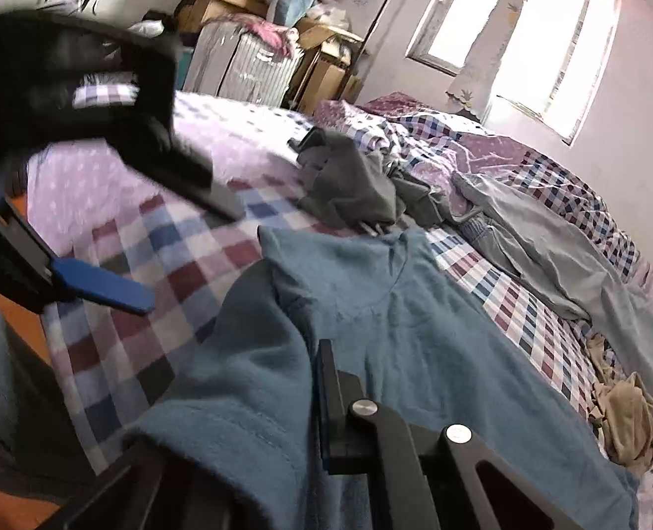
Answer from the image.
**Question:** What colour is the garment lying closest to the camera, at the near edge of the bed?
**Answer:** It is a muted blue.

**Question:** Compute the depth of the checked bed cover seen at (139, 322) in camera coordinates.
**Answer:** roughly 6.7in

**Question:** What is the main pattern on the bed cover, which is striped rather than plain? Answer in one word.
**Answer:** Checked

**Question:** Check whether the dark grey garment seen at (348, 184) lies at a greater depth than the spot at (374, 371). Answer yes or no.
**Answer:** yes

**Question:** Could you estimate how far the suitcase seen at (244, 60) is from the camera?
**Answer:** roughly 39.6in

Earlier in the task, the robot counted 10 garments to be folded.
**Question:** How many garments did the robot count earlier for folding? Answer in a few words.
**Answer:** 10 garments

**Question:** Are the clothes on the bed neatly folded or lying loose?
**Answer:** They are lying loose and unfolded.

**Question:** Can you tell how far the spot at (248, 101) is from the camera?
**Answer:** roughly 46.3in

